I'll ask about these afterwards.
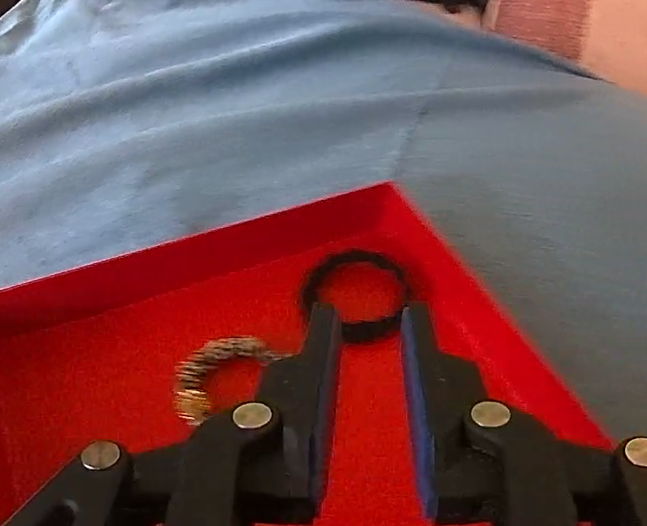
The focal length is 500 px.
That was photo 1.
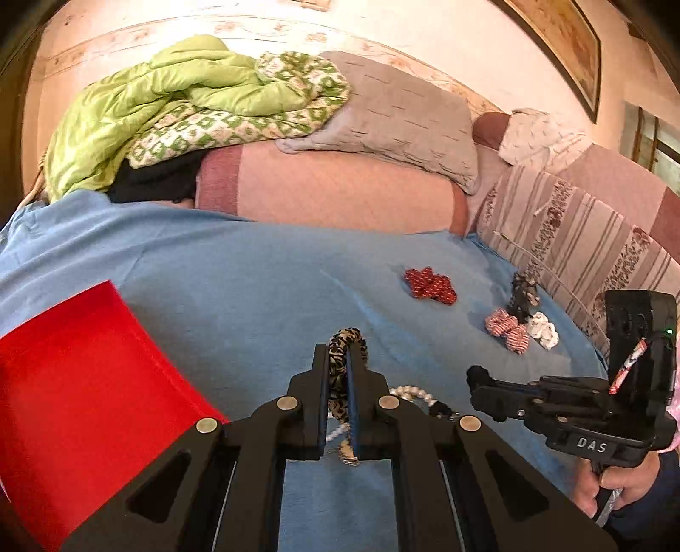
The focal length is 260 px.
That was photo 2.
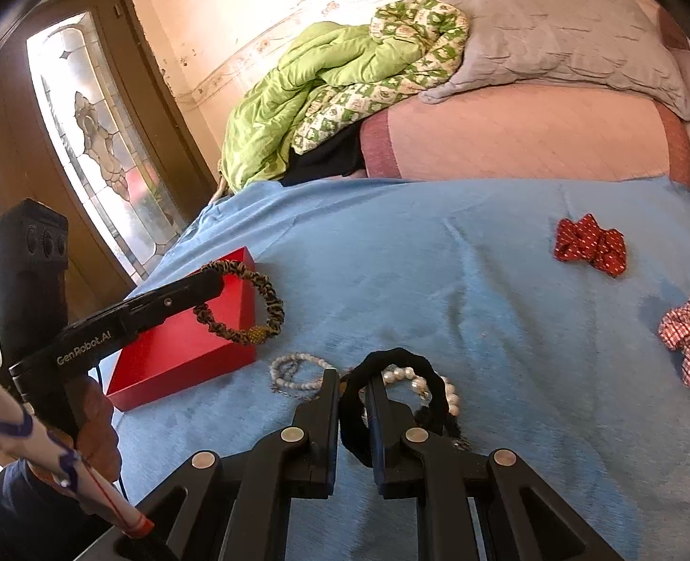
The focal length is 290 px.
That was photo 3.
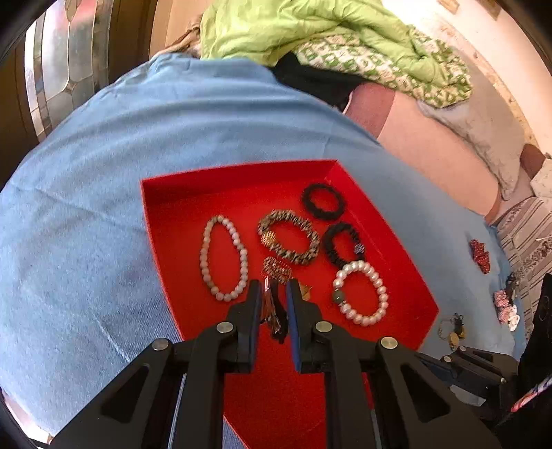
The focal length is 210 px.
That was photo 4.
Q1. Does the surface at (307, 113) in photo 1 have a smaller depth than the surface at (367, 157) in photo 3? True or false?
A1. true

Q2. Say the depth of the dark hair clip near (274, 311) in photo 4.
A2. 4.4 inches

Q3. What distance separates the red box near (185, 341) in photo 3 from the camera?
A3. 14.3 inches

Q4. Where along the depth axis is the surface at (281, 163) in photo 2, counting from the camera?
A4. 21.5 inches

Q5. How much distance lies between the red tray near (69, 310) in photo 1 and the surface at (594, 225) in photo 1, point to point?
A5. 12.7 inches

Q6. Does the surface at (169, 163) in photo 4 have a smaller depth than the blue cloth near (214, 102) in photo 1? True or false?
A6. true

